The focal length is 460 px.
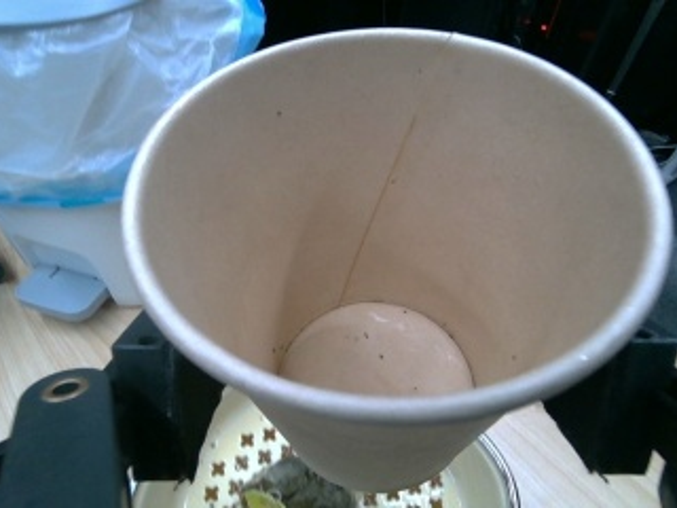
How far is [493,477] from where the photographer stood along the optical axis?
20.1cm

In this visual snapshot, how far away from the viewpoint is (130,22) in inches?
9.61

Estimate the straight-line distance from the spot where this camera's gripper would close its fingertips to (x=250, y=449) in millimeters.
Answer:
150

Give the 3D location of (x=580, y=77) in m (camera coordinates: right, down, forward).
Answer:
(0.765, -0.559, 1.452)

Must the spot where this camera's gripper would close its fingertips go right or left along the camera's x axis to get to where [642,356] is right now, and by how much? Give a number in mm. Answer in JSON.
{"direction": "right", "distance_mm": 35}

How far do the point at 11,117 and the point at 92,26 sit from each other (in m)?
0.066

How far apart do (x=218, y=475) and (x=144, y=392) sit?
170 millimetres

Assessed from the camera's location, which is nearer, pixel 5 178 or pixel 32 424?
pixel 32 424

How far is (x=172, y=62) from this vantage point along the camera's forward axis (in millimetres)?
271

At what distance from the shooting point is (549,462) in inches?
13.14

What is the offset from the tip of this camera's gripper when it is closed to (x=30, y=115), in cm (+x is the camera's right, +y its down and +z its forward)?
(-17.2, -8.1, 13.0)

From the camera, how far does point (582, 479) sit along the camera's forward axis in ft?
1.074

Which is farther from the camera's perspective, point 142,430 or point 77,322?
point 77,322

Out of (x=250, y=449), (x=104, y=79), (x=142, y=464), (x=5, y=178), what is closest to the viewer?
(x=142, y=464)

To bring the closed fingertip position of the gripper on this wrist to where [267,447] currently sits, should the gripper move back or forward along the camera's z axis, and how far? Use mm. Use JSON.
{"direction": "forward", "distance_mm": 110}

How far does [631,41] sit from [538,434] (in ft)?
6.537

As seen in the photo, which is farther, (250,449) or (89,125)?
(89,125)

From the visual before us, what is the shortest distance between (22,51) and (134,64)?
53mm

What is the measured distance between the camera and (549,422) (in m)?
0.355

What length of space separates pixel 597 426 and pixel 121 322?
39.1 cm

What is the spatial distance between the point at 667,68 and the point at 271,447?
214.1 centimetres

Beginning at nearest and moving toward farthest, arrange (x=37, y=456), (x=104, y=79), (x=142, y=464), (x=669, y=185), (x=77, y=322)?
(x=37, y=456) → (x=142, y=464) → (x=104, y=79) → (x=77, y=322) → (x=669, y=185)

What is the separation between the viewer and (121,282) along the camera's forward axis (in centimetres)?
37.1

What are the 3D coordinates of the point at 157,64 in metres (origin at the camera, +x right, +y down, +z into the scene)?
(-0.105, -0.110, 0.264)

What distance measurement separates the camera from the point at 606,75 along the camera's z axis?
1925 mm

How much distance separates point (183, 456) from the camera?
0.232 feet

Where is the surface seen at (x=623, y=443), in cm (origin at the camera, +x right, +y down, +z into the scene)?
(4.4, 2.9, 7.0)
